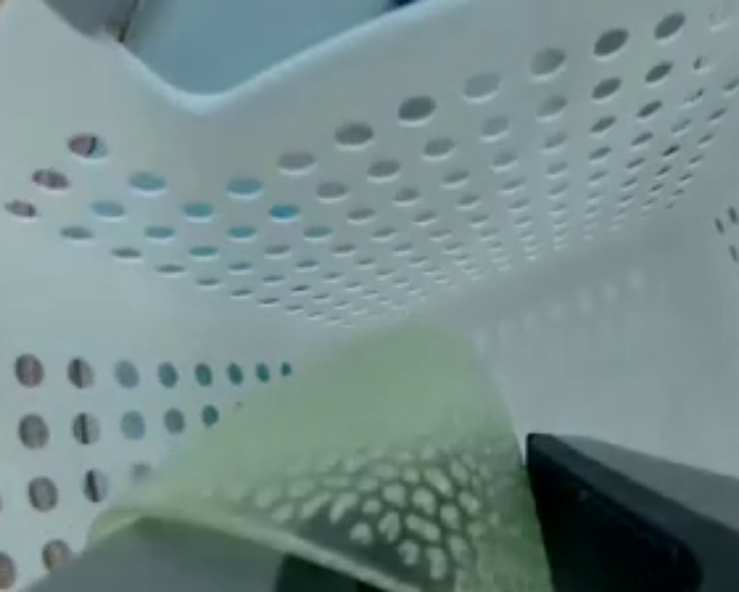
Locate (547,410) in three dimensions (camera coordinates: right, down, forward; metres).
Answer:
(0.100, 0.070, 0.215)

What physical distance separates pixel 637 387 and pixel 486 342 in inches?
3.67

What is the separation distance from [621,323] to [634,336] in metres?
0.01

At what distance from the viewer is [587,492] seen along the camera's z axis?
0.241 ft

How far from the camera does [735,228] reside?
0.14 metres

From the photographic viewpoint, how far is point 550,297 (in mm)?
213

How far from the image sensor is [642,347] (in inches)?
7.39

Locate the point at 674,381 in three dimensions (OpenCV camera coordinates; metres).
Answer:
(0.165, 0.055, 0.178)

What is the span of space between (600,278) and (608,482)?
16.0 cm

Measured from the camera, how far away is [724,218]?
0.482 feet

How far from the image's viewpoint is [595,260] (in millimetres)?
198

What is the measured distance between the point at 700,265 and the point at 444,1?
8.04 inches

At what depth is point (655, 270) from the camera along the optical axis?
0.18 meters

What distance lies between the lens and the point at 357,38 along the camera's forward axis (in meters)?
0.08

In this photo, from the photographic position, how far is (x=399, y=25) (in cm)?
7.4

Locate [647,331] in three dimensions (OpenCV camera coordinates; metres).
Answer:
(0.153, 0.024, 0.186)
